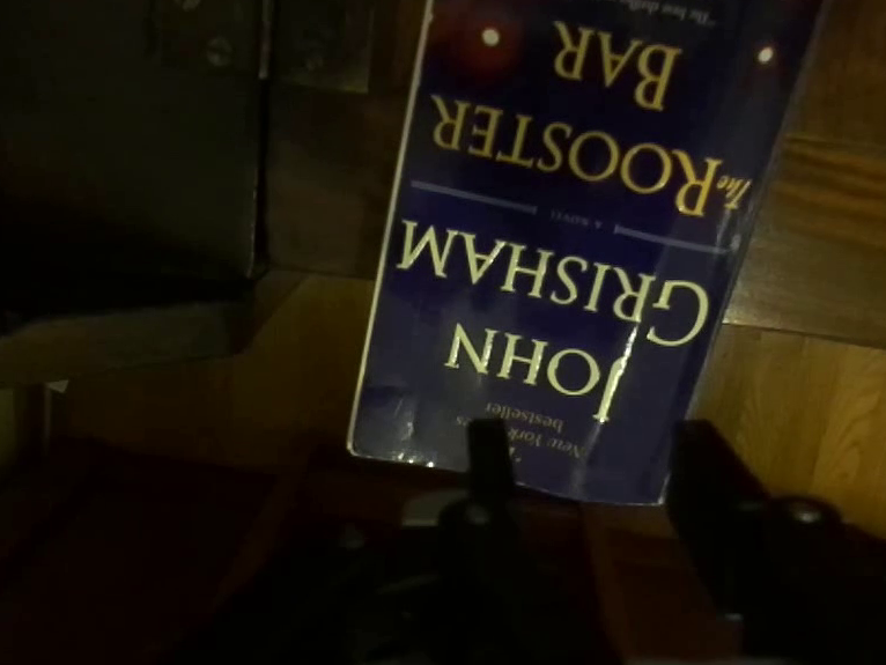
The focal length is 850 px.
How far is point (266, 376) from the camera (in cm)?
117.4
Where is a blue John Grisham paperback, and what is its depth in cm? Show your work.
Location: (610, 58)
Opposite edges: (398, 167), (750, 231)
Size in the image = √((750 − 398)² + (231 − 167)²) = 358 px
Real size ≈ 10.3 cm
Depth = focal length × real size / size in the image = 850 × 10.3 / 358 = 24.5 cm
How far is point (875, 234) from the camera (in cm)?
27.6
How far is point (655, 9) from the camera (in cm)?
22.4
